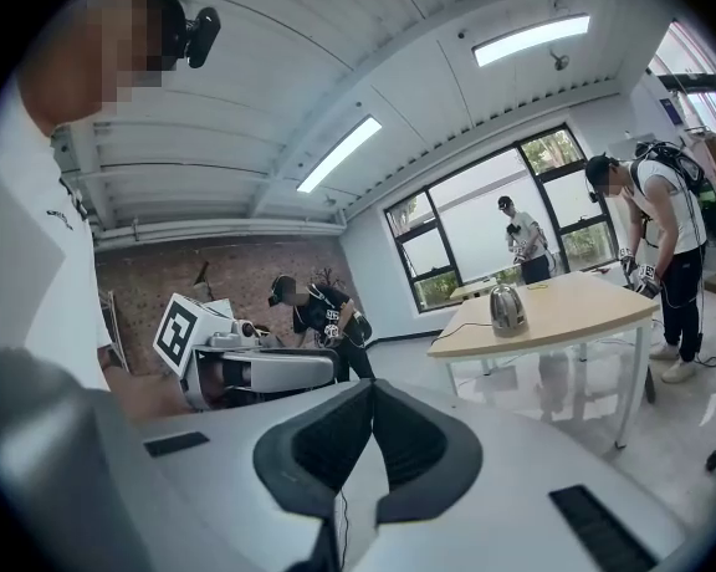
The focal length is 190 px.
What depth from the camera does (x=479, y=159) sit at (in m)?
2.282

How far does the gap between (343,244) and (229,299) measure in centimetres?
247.8

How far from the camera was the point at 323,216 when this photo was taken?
364.3cm

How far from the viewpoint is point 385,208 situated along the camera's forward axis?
343.7 cm

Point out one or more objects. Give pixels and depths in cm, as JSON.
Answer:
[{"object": "kettle", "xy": [506, 309], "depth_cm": 60.4}]

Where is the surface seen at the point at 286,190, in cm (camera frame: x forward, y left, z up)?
(248.8, 104.7, 137.2)

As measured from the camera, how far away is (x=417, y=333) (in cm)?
332.5

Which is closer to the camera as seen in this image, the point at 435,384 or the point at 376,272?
the point at 435,384

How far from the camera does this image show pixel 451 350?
0.736 m

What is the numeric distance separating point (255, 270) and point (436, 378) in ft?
9.098

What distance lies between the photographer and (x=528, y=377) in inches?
43.84

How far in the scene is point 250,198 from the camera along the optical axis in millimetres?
2354

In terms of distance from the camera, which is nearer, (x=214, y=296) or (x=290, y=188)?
(x=214, y=296)

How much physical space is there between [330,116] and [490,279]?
8.860 feet

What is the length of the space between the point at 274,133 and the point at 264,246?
1.676m

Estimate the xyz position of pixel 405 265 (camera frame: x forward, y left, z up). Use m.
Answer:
(3.446, -0.900, 0.389)

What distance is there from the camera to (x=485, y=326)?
821 millimetres

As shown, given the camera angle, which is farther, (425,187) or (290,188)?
(425,187)
